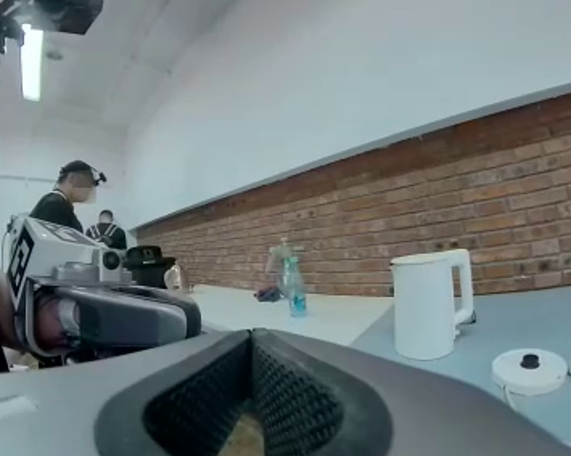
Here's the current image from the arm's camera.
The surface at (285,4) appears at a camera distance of 1.238 metres.
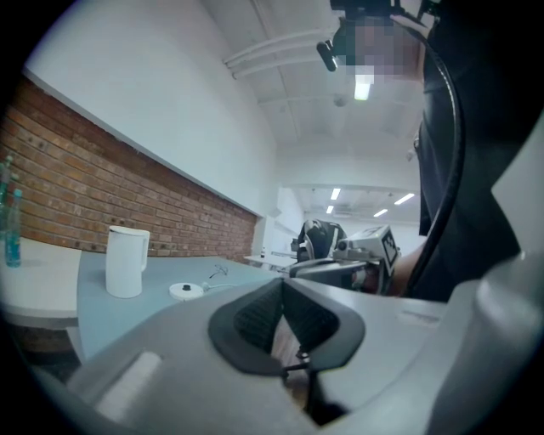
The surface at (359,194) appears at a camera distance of 4.126 metres.
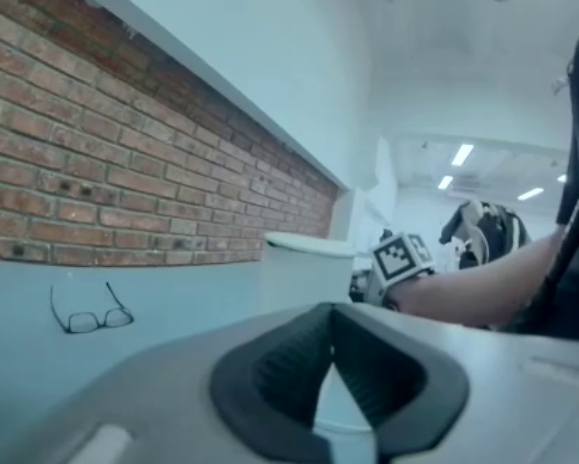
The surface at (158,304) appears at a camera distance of 0.491 metres.
